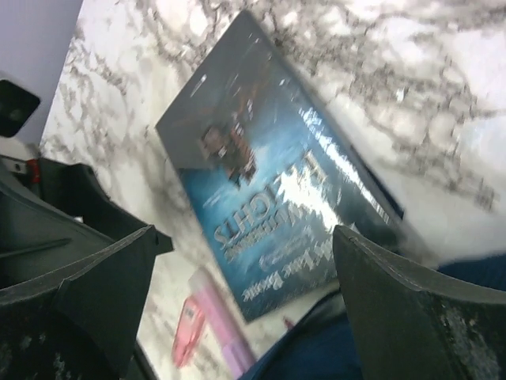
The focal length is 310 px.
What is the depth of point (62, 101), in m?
0.498
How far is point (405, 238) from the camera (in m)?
0.188
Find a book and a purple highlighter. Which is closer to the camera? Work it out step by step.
Book: at (271, 173), depth ≈ 23.8 cm
Purple highlighter: at (236, 351), depth ≈ 27.9 cm
Compare the depths: 23.8 < 27.9
Answer: book
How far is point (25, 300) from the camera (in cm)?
6.7
